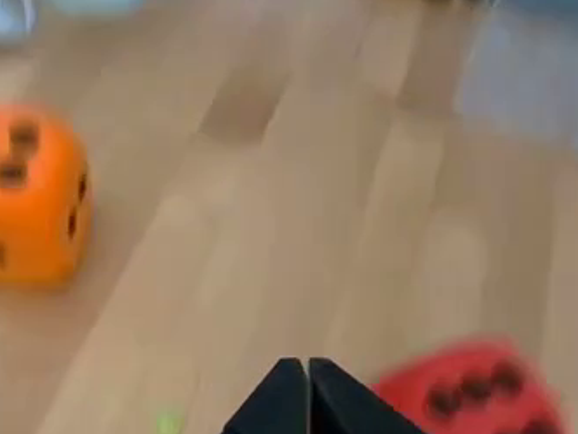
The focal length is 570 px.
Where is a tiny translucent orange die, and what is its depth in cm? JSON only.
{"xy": [2, 180], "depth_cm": 30.4}
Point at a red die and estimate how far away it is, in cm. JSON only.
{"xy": [470, 393], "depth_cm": 31.6}
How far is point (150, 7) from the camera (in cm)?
50.7
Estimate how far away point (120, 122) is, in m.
0.433
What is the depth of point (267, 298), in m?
0.372
